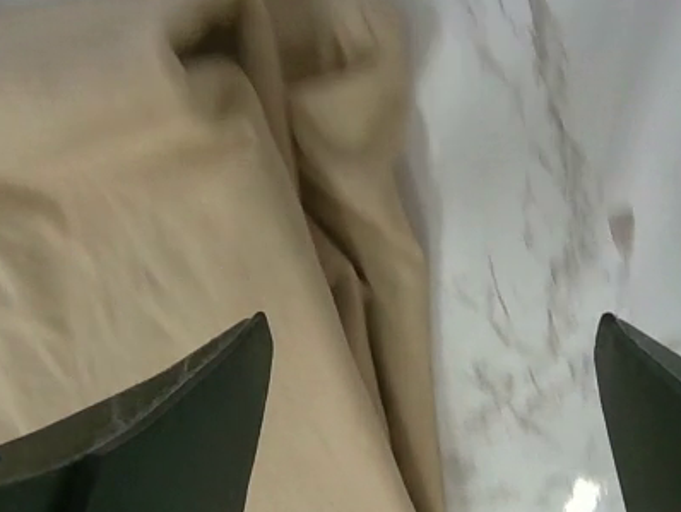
Operator: Would a gripper entering from the left border of the photo reach the tan fabric at (132, 173) sooner than one entering from the right border?
(1) yes
(2) no
Robot: (1)
Operator: Of left or right, which half of the picture contains the part of the tan fabric at (132, 173)?
(1) right
(2) left
Robot: (2)
